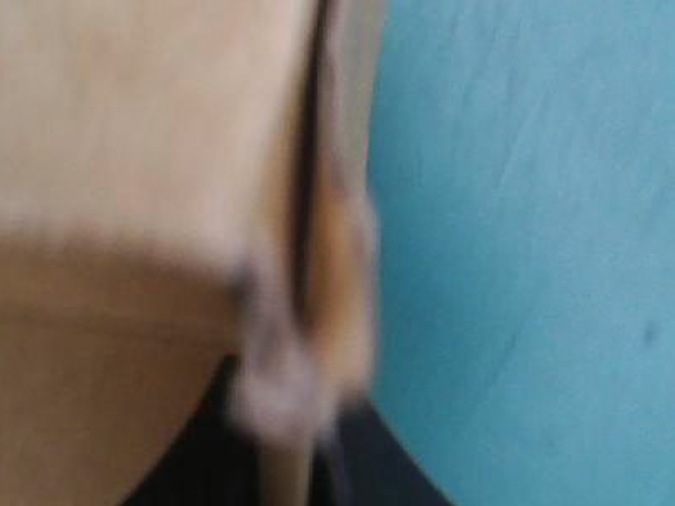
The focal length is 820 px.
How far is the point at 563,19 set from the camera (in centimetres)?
21.4

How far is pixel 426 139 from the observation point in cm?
22.2

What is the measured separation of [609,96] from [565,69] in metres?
0.013

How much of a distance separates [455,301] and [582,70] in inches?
2.71

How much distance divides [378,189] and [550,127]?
0.155 feet

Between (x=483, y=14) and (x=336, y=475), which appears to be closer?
(x=336, y=475)

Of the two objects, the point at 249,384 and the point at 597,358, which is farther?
the point at 597,358

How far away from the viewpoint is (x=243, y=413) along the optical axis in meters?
0.100

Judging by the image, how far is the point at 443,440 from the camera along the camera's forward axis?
23.6 centimetres

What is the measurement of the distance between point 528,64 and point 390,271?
0.215 ft

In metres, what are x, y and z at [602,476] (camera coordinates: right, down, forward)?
(0.071, 0.060, 0.234)

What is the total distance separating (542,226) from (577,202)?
0.035 ft

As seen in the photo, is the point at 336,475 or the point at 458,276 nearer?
the point at 336,475

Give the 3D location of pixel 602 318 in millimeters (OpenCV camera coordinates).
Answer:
(70, 17, 227)

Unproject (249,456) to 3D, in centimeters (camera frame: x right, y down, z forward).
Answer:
(-1.0, 2.2, 9.2)

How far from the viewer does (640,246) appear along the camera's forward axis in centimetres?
22.3

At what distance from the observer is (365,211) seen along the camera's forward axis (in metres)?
0.221

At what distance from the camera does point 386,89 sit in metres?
0.220

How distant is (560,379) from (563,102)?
0.243 ft

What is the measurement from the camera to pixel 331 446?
0.309 ft

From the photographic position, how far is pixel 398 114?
8.70 inches
